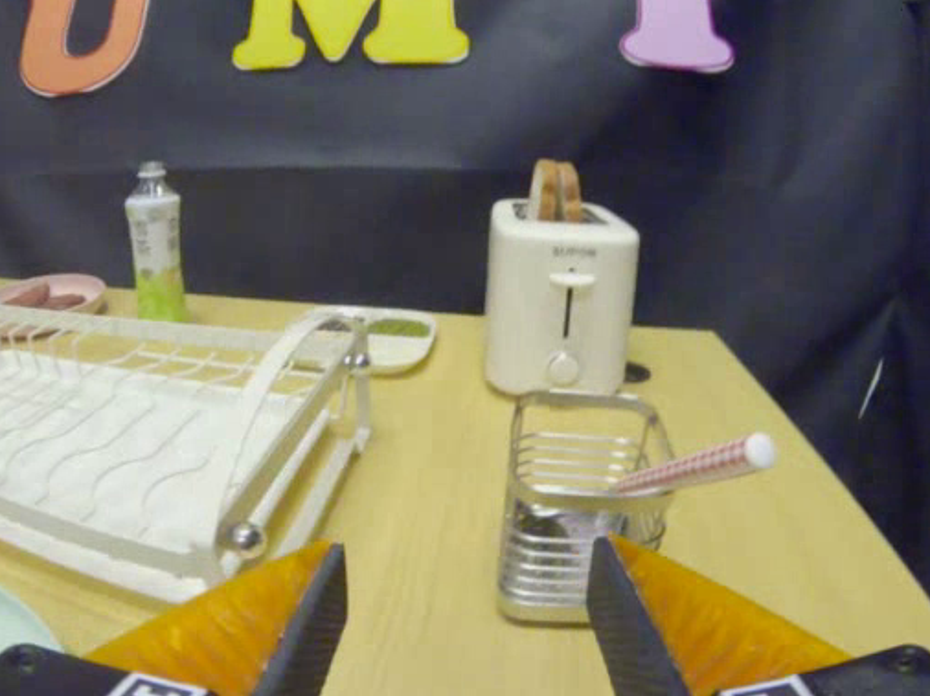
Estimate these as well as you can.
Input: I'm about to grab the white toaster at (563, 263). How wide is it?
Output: Best guess: 11.9 cm.
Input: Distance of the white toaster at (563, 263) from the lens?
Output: Its depth is about 46.1 cm.
